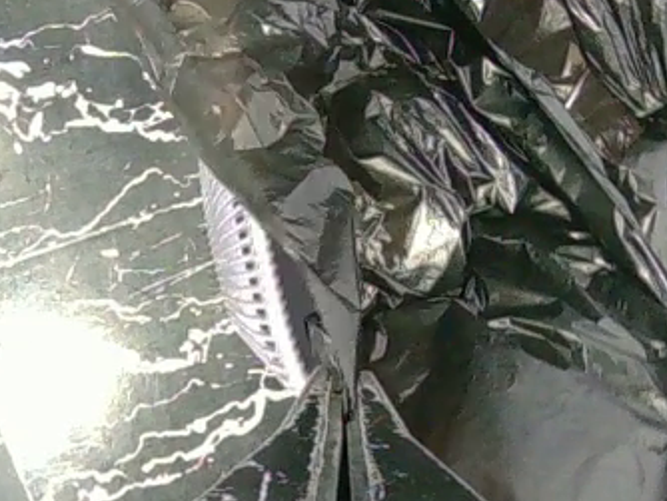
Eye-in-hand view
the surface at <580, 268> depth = 0.20 metres.
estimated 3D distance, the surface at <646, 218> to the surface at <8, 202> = 0.36 metres.
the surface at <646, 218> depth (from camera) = 0.20 metres.
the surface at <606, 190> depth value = 0.20 metres.
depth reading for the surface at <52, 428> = 0.45 metres.
